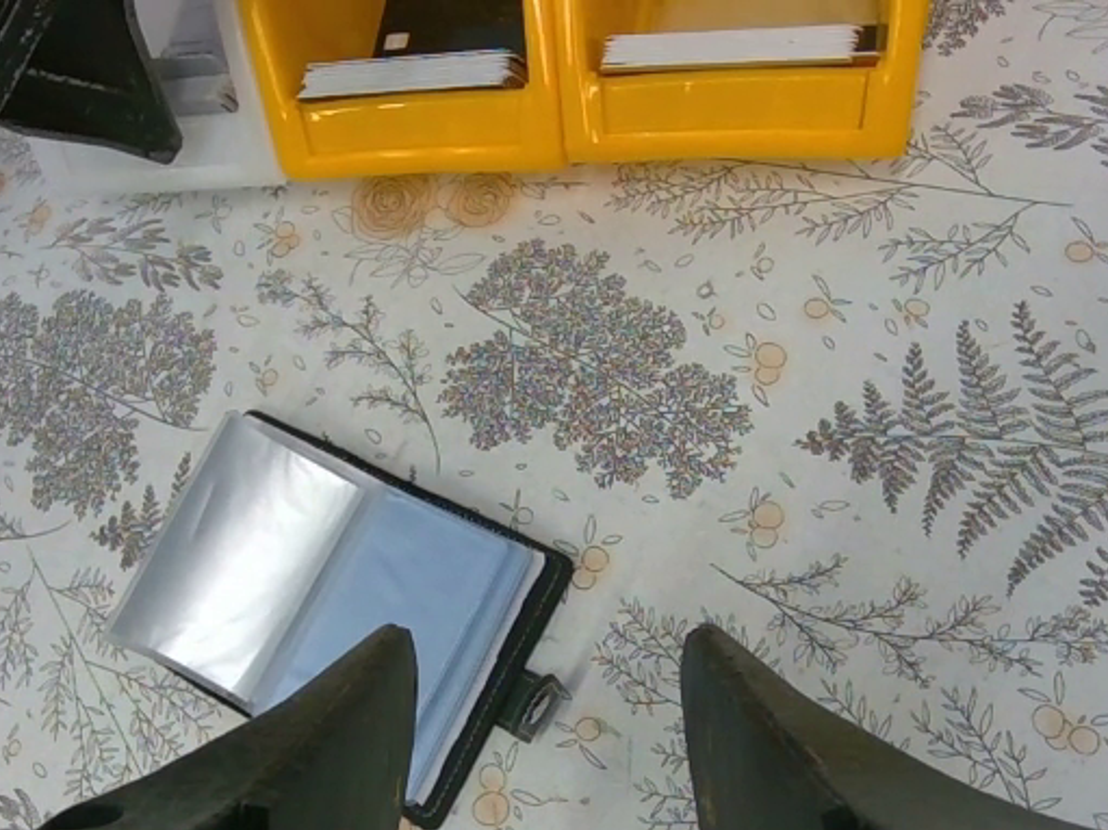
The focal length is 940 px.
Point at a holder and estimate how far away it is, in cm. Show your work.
Pixel: (341, 597)
Opposite edges: (179, 501), (545, 722)
Size in the image = √((545 - 179)² + (722 - 501)²) = 428 px
Physical size ≈ 15.4 cm
Distance from the camera = focal length · physical size / size in the image = 940 · 15.4 / 428 = 33.8 cm
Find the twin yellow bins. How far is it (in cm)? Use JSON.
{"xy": [575, 109], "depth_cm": 33.4}
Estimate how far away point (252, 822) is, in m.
0.074
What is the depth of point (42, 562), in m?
0.392
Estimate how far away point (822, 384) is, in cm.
32.6
